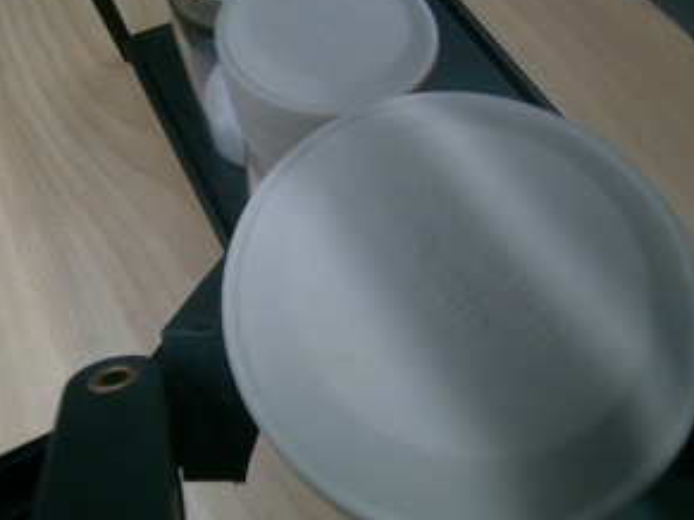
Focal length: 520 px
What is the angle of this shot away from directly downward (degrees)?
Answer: 24
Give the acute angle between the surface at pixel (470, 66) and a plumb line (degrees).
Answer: 90
